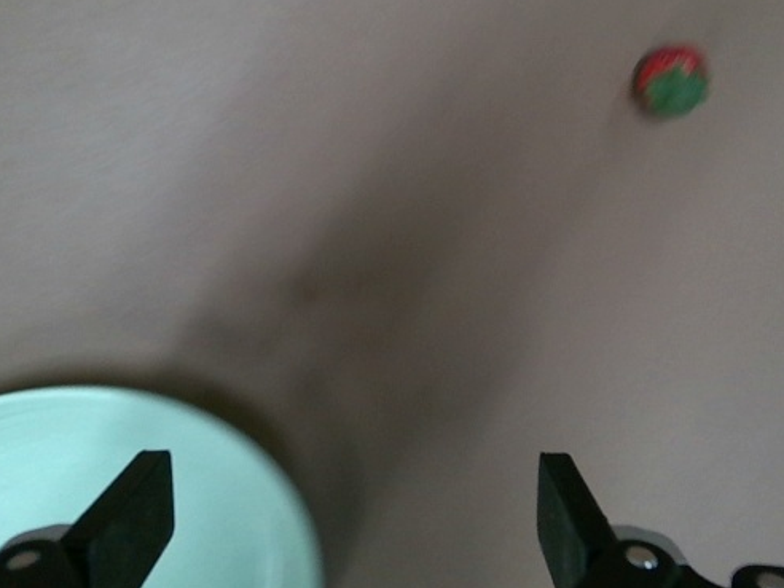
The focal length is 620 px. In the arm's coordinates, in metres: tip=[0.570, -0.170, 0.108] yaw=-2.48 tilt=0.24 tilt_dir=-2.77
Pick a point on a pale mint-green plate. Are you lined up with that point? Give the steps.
Pale mint-green plate: pixel (0, 467)
Going straight down, the gripper lands at: (314, 334)
Offset right in the image ≈ -0.129 m
Offset up in the image ≈ -0.042 m
Image right, in the arm's axes = (cos(yaw), sin(yaw)) = (cos(-2.48), sin(-2.48)) = (-0.789, -0.614)
Image up, in the arm's axes = (-sin(yaw), cos(yaw)) = (0.614, -0.789)
Move = offset right × image right + offset up × image up = -0.129 × (-0.789, -0.614) + (-0.042) × (0.614, -0.789) = (0.076, 0.112) m
Target = tip + move = (0.570, -0.170) + (0.076, 0.112) = (0.646, -0.058) m
Distance to move = √(0.076² + 0.112²) = 0.135 m
Lined up (within 0.02 m)? 0.135 ≥ 0.02, so no
